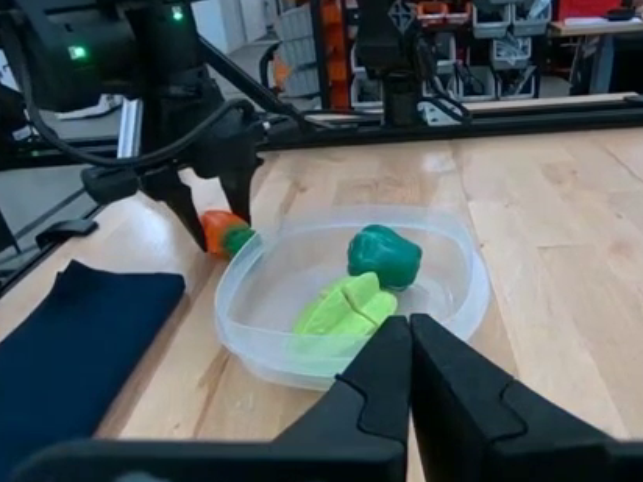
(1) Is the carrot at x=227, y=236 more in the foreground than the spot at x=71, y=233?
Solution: Yes.
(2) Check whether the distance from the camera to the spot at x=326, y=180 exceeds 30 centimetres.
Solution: Yes.
